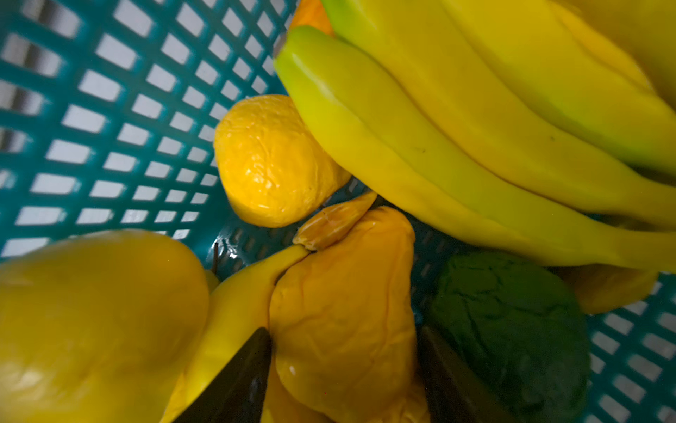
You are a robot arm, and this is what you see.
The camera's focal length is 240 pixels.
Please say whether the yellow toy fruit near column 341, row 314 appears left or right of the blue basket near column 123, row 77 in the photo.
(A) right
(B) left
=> A
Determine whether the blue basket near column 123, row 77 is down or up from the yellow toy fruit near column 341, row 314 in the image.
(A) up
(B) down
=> A
